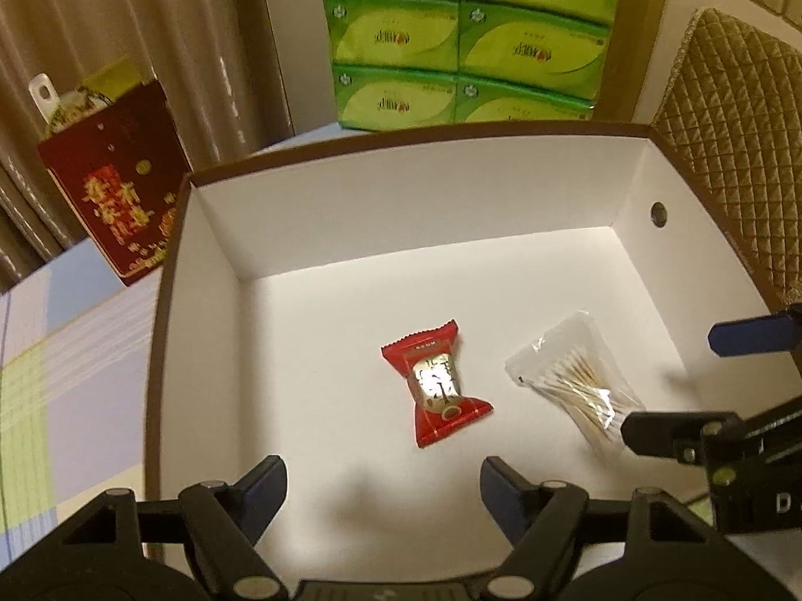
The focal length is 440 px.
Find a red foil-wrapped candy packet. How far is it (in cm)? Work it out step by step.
Location: (420, 357)
Opposite edges: (415, 334), (456, 429)
Apparent size = sqrt((456 - 415)**2 + (429 - 334)**2) = 103 px
Physical size ~ 6.7 cm
Distance = focal length * physical size / apparent size = 440 * 6.7 / 103 = 28.6 cm
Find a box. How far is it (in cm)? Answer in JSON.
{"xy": [391, 32], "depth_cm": 32.1}
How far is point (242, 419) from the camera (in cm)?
27.9
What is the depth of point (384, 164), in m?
0.27
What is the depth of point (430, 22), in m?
0.30
